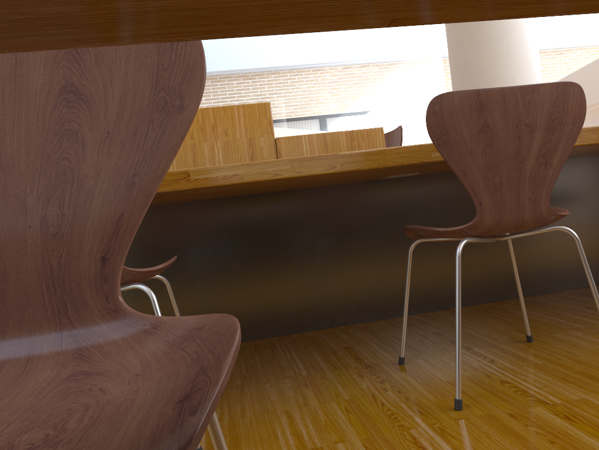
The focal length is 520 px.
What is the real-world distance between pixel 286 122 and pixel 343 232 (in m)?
4.95

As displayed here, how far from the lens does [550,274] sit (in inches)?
86.2

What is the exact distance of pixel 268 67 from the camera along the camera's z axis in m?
6.75

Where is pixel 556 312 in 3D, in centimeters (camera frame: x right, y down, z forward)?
(92, 31, 186)

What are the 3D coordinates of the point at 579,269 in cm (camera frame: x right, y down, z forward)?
(120, 19, 221)

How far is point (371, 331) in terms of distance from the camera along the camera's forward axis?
1.91m

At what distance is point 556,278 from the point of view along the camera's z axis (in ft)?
7.20

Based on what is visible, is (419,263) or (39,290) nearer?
(39,290)

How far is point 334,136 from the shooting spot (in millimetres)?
2271

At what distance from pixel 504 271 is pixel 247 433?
1423mm

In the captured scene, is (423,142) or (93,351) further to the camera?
(423,142)

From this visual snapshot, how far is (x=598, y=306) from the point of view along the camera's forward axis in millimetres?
1207

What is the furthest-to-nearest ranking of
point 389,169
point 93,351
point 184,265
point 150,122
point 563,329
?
point 184,265, point 563,329, point 389,169, point 150,122, point 93,351

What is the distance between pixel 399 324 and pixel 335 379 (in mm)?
604

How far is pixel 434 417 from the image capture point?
1.11 metres

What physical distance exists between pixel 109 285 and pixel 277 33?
32 cm

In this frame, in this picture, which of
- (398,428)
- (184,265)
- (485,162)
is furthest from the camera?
(184,265)

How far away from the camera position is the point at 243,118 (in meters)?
2.22

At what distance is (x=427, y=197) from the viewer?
6.89ft

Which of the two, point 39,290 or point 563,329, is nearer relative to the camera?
point 39,290

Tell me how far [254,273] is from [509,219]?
1052 mm

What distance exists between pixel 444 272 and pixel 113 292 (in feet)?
5.95

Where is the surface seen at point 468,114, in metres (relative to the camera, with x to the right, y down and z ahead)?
(0.37, -0.24, 1.14)
